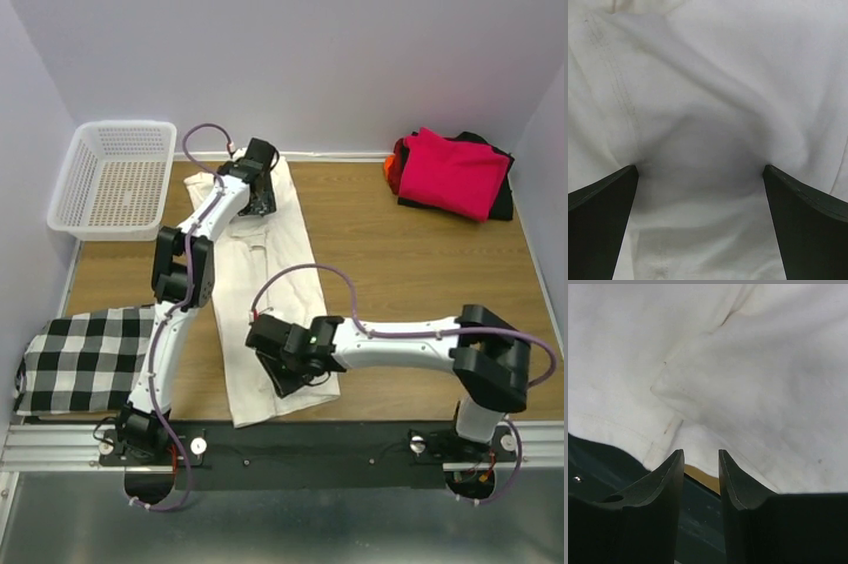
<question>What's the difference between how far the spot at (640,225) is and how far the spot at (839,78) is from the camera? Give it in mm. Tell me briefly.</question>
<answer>The spot at (640,225) is 30 millimeters farther back.</answer>
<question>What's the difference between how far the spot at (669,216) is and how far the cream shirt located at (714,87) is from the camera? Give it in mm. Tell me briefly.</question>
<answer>The spot at (669,216) is 28 millimeters farther back.</answer>
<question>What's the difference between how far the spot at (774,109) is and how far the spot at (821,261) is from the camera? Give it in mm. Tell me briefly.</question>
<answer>The spot at (774,109) is 59 millimeters farther back.</answer>
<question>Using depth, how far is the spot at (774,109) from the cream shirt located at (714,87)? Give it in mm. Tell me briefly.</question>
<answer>Just about 38 millimeters.</answer>
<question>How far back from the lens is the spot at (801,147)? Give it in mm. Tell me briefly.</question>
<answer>Its depth is about 142 millimeters.</answer>
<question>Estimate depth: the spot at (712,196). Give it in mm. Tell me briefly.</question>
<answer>It's about 155 millimeters away.</answer>
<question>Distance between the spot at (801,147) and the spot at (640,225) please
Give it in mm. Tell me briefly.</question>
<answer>Estimated: 123 millimeters.</answer>
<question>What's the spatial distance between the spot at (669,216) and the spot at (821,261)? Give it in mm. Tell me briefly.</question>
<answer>Roughly 107 millimeters in a straight line.</answer>
